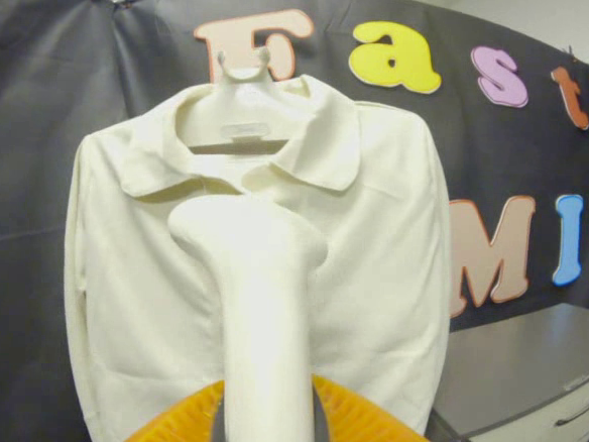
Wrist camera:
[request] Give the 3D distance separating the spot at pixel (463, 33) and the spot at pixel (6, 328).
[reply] The distance separating the spot at pixel (463, 33) and the spot at pixel (6, 328) is roughly 50.2 inches.
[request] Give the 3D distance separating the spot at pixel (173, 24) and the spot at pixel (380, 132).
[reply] The distance separating the spot at pixel (173, 24) and the spot at pixel (380, 132) is roughly 26.7 inches.
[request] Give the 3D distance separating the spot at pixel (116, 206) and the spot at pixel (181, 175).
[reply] The distance separating the spot at pixel (116, 206) and the spot at pixel (181, 175) is roughly 3.1 inches.
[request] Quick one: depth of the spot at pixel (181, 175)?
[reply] The depth of the spot at pixel (181, 175) is 10.8 inches.
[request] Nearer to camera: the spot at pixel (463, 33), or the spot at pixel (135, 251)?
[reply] Between the spot at pixel (463, 33) and the spot at pixel (135, 251), the lens is nearest to the spot at pixel (135, 251).
